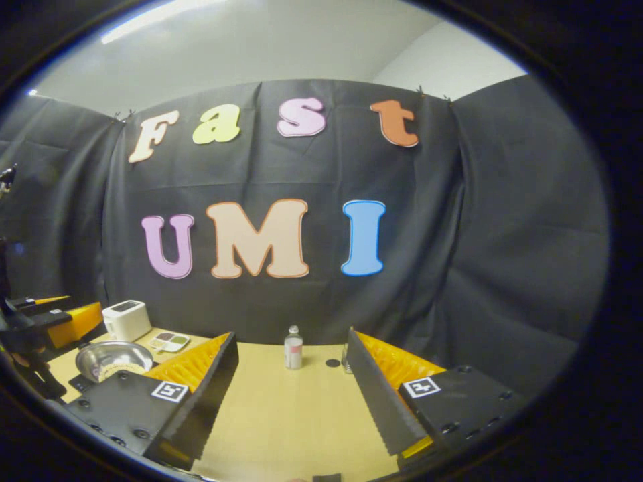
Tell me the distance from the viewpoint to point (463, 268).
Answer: 70.3 cm.
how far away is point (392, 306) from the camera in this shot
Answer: 83.7 cm.
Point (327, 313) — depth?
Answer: 82.1 cm.
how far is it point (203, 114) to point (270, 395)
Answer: 129.8 cm.
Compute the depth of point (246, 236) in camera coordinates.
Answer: 75.8 cm.
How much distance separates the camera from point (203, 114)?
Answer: 72.8 cm.
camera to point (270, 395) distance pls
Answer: 46.2 cm.
